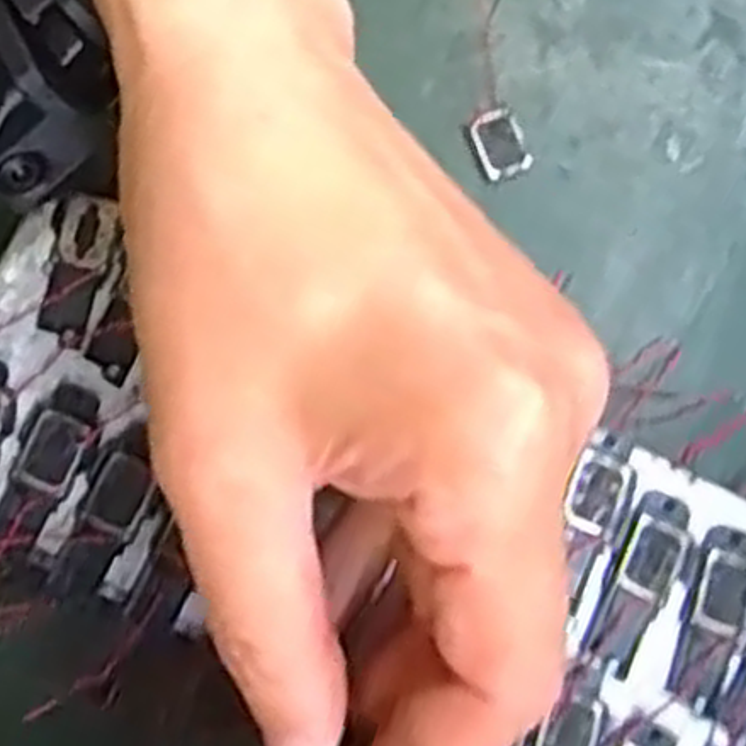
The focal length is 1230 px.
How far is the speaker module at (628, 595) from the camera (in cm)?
27.1
